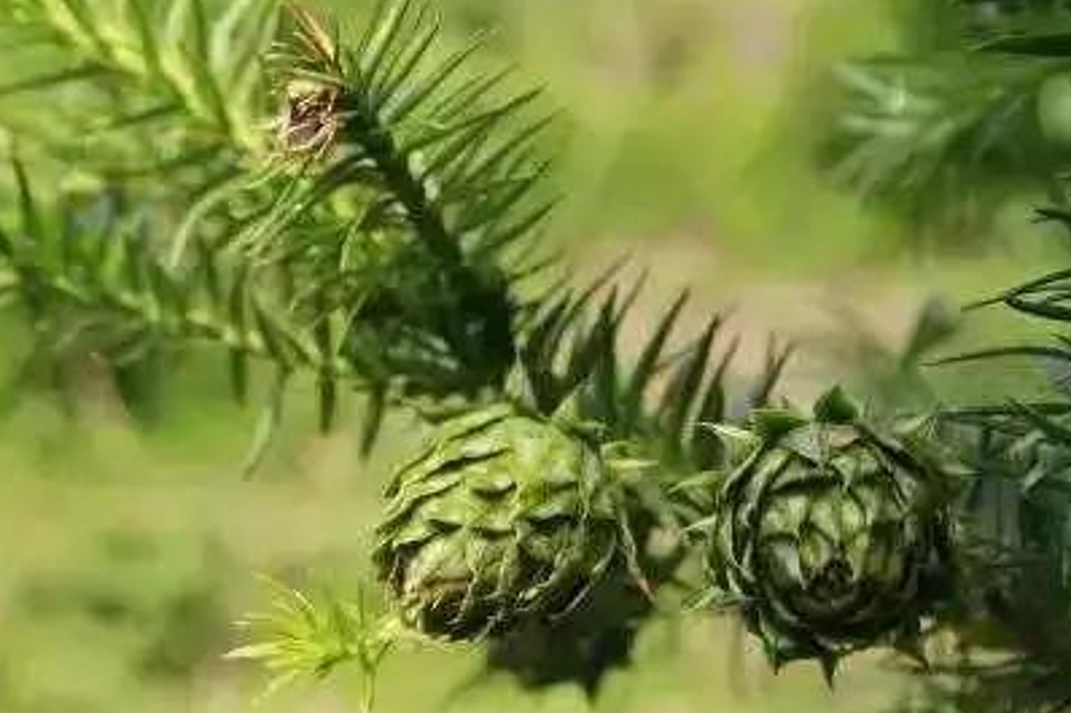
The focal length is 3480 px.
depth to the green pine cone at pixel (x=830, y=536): 15.4 in
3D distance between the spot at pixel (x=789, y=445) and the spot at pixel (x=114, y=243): 5.7 in
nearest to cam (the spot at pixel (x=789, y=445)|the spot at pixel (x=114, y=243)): the spot at pixel (x=789, y=445)
